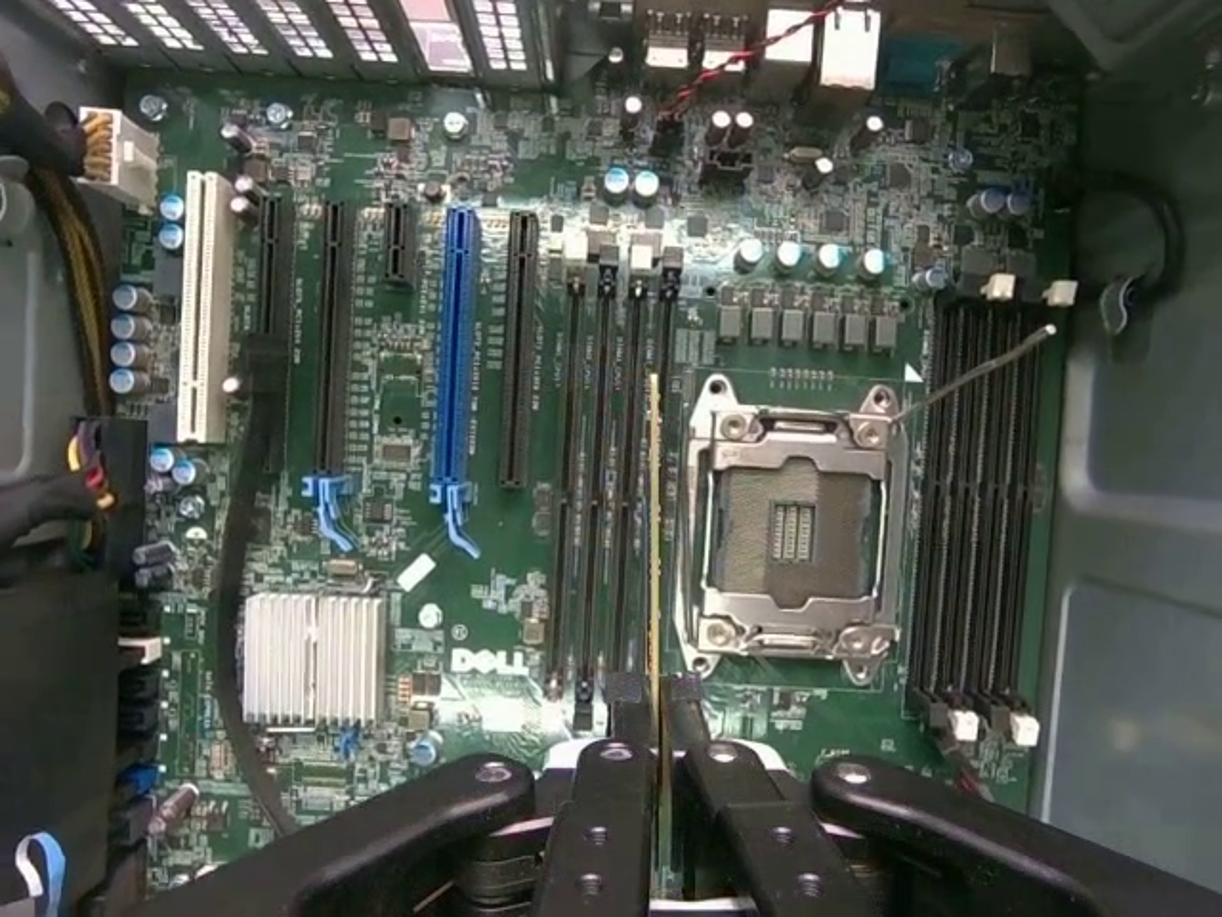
In the real world, how wide is the silver heatsink?
A: 5 centimeters B: 3 centimeters C: 1 centimeter D: 2 centimeters
A
Taking depth into account, what's the distance between the silver heatsink at 312,648 and the motherboard at 613,335?
A: 15 centimeters B: 27 centimeters C: 8 centimeters D: 4 centimeters
A
